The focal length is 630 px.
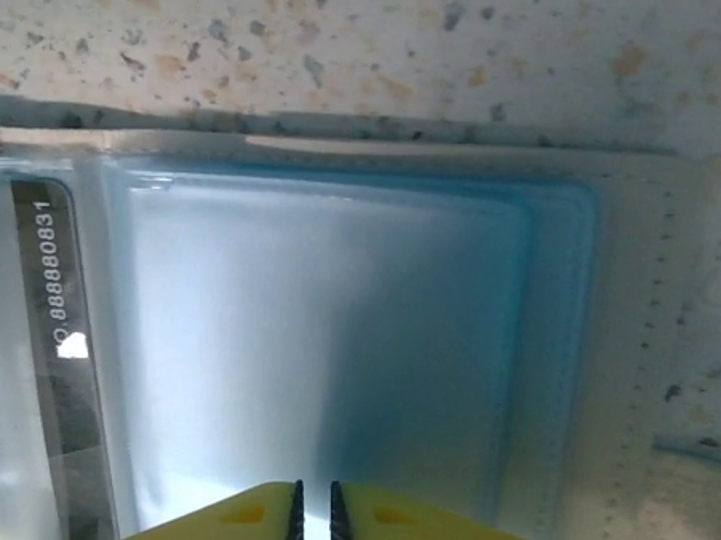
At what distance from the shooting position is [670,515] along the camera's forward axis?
95 millimetres

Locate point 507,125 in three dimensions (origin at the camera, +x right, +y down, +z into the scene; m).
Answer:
(0.019, -0.019, 0.083)

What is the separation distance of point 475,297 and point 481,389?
0.56 inches

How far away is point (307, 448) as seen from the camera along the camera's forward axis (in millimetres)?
100

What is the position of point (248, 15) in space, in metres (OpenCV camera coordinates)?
(-0.016, -0.035, 0.086)

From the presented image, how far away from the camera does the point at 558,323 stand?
0.291 feet

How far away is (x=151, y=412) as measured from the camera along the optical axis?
0.338 feet

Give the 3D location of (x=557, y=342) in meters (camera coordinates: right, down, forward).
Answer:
(0.027, 0.010, 0.090)

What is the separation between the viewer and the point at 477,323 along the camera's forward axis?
9.0cm

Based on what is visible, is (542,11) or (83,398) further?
(83,398)

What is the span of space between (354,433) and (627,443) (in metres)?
0.040

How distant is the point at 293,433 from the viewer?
10.0 centimetres

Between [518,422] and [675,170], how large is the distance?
41 mm

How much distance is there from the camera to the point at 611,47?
78mm

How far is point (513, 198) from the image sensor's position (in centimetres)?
8.4

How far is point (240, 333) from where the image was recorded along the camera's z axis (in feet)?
0.315

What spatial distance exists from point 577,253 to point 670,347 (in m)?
0.018

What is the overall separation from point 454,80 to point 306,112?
0.82 inches

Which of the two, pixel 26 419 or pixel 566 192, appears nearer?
pixel 566 192

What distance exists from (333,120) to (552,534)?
7.2 centimetres
